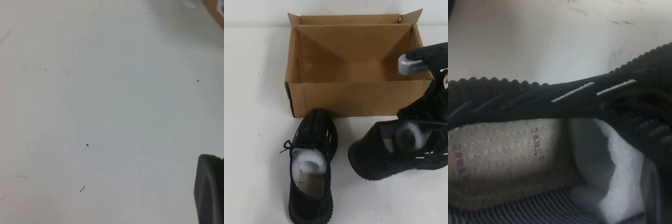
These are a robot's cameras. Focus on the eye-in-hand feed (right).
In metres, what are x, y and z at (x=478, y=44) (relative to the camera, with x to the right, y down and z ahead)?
(-0.071, -0.060, 0.252)

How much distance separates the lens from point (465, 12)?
24.8 cm

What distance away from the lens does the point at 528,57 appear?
249 mm

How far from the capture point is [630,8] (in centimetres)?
24.3

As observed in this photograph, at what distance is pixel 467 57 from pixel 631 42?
0.14m

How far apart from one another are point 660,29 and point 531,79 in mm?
118

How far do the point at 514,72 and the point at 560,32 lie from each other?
52 mm

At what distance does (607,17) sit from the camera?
242 mm

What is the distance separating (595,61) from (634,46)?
0.116ft

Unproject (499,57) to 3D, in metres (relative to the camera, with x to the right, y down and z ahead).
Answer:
(-0.053, -0.048, 0.252)

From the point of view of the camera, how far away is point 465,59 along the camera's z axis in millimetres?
257

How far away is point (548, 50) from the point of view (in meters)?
0.25

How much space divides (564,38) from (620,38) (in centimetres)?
4.8

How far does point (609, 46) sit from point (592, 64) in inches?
0.82

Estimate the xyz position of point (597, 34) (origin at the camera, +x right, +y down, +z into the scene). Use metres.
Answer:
(0.032, -0.066, 0.242)

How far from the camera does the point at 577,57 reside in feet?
0.80

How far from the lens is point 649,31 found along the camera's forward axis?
242 mm

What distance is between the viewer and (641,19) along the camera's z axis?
243 mm
